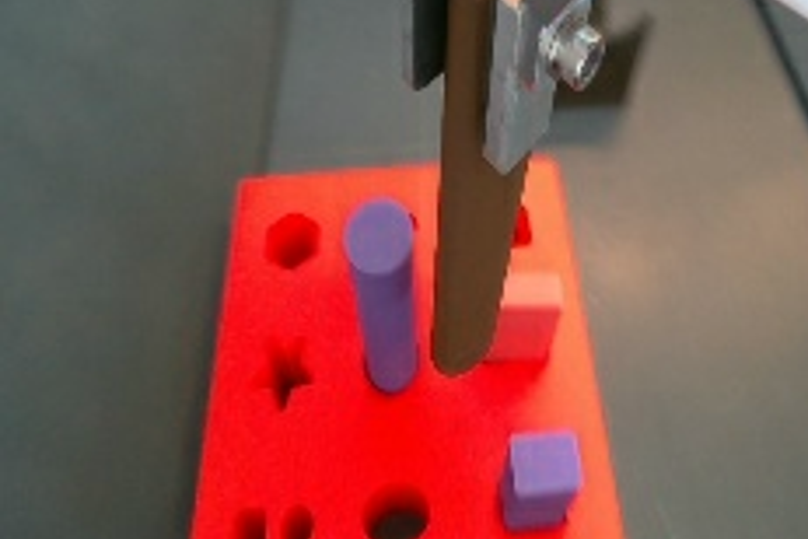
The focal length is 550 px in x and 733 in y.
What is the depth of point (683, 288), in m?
0.416
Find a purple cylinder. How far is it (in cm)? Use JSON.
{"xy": [379, 239], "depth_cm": 25.4}
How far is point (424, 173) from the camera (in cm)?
40.1
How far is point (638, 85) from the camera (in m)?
0.514
